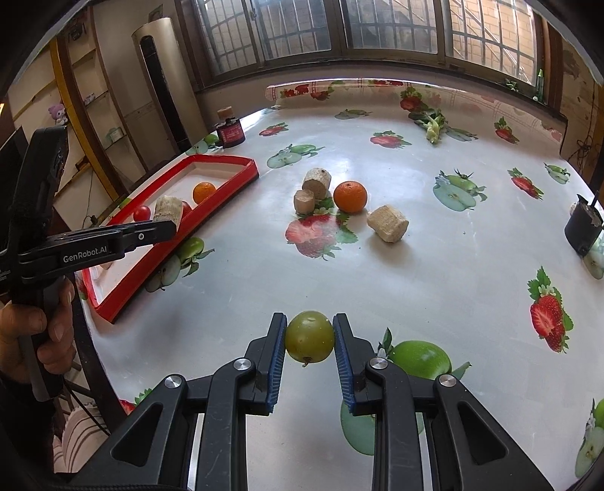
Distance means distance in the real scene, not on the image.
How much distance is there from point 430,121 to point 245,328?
503 millimetres

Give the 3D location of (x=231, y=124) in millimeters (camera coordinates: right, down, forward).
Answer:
(-166, -295, 422)

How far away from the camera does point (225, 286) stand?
211mm

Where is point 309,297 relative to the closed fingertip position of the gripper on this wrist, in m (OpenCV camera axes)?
(0.000, -0.006, 0.062)

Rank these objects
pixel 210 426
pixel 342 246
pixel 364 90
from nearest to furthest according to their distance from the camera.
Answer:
pixel 210 426 < pixel 342 246 < pixel 364 90

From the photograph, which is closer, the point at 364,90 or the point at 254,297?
the point at 254,297

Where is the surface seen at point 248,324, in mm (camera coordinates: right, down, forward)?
(-49, 53, 183)

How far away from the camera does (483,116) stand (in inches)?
15.01

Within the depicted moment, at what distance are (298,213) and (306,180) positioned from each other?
39 millimetres

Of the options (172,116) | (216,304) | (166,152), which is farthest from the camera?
(166,152)

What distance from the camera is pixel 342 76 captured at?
1067 mm

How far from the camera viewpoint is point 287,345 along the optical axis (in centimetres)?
10.6

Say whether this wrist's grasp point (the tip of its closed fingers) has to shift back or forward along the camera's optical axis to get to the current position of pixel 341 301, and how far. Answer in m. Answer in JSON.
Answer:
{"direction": "forward", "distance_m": 0.054}

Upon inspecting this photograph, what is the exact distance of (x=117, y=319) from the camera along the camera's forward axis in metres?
0.202

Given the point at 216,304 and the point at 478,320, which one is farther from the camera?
the point at 216,304

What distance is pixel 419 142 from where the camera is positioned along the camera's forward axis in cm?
34.7

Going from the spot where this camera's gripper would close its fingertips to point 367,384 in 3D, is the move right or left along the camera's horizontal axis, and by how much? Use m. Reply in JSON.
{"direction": "right", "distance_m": 0.019}

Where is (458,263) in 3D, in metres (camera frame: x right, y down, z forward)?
(0.141, 0.003, 0.186)

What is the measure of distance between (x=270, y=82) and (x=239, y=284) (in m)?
1.703

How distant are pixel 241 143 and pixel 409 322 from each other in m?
0.487

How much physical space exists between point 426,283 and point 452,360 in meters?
0.070

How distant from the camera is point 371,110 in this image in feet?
1.626

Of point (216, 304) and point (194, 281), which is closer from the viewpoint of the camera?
point (216, 304)

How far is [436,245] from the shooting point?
202 millimetres

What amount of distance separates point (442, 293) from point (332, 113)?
53.6 cm

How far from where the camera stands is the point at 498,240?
19.1cm

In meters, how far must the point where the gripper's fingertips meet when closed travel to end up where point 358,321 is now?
0.056
